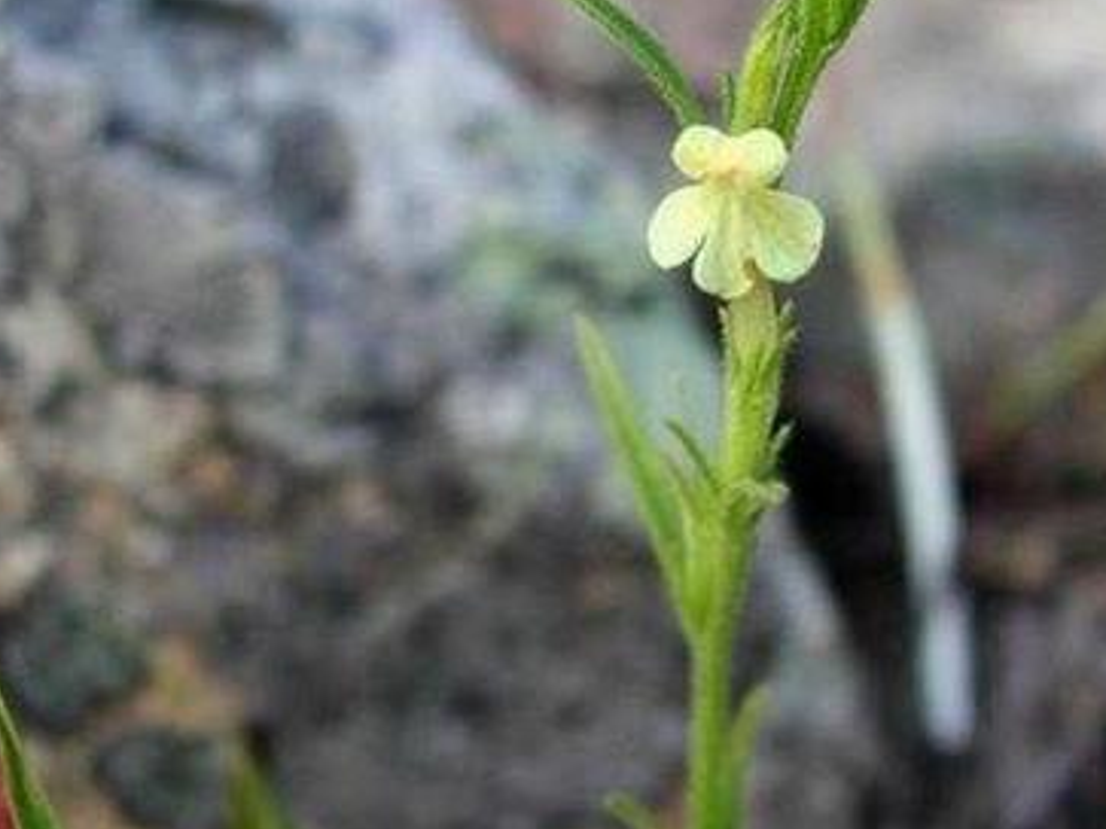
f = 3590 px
Work out how far the green leaf at (638, 461) is from the camera's viewpoint. Use cm. No need to be exact. 16
Is the camera more than 6 cm away from the yellow flower? (Y/N) Y
From pixel (114, 522), how far is the yellow flower at (735, 214)? Use cm. No need to be exact. 6
What depth would a depth sensor at the camera report for pixel (300, 123)? Use cm. No need to be exact. 21
What is the direct line distance between the green leaf at (638, 461) and pixel (254, 59)? Use cm. No need to be exact. 6
Could you check if pixel (254, 59) is closer to the camera than 10 cm? (Y/N) N
Depth to pixel (534, 141), please. Use cm. No need to be exact. 22
In the actual world, pixel (300, 123) is how far from pixel (534, 141)? Use cm. No need to be exact. 2
